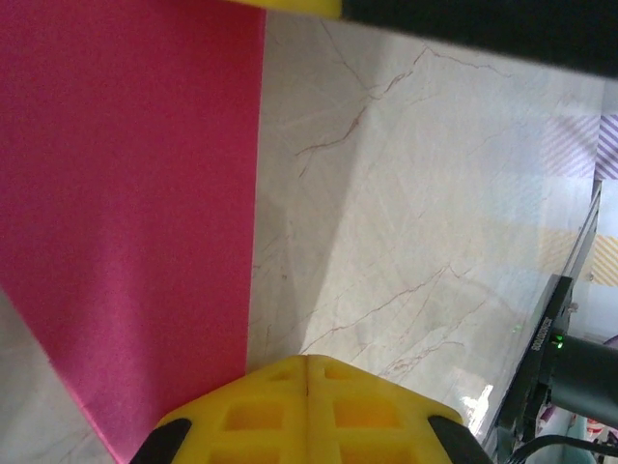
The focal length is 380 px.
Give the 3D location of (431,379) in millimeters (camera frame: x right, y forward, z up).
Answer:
(57, 169, -66)

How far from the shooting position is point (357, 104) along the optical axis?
3.93 inches

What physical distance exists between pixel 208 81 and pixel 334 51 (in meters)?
0.039

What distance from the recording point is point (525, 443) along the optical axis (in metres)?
0.292

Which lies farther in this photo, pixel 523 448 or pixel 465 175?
pixel 523 448

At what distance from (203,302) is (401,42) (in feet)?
0.302

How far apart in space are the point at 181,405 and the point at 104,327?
0.024 metres

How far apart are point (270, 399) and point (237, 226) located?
0.034 metres

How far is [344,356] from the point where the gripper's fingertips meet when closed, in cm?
2.4

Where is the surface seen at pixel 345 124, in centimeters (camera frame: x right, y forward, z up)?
(1.1, 9.7, 2.8)

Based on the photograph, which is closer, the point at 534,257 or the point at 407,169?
the point at 407,169

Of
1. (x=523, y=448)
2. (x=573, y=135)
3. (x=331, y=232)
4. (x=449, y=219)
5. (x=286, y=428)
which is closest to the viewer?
(x=286, y=428)

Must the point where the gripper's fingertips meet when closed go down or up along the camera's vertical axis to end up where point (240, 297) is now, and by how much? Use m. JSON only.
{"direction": "up", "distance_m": 0.022}

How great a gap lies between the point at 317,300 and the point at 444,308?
0.090 m

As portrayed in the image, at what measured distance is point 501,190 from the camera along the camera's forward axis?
0.661 feet

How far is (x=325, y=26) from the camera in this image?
8.7cm

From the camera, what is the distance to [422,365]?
0.159 m

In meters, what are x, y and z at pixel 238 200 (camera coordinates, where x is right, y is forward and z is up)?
(-0.013, 0.075, 0.006)

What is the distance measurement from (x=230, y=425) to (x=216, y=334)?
1.7cm

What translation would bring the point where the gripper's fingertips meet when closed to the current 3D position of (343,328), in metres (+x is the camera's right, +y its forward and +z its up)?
(0.011, 0.019, 0.007)

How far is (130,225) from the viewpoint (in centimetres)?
6.0

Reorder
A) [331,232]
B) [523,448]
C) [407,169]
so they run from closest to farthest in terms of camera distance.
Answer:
[331,232] < [407,169] < [523,448]

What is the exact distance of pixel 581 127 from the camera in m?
0.354

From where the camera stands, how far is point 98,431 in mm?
62

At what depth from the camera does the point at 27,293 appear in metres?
0.051

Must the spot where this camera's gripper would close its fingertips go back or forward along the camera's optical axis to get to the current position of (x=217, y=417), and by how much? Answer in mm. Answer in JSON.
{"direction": "back", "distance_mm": 28}
